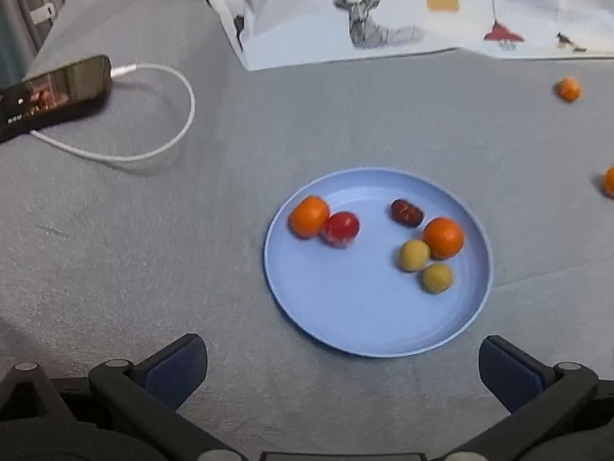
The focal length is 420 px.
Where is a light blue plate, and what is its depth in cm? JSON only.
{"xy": [358, 318], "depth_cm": 33.9}
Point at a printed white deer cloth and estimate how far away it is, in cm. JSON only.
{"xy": [471, 13], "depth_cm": 64.8}
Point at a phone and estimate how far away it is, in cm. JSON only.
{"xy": [28, 102], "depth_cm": 25.1}
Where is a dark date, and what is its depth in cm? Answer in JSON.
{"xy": [406, 211], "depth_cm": 39.2}
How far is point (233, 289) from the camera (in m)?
0.318
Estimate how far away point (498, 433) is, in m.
0.068
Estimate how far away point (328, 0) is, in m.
0.616
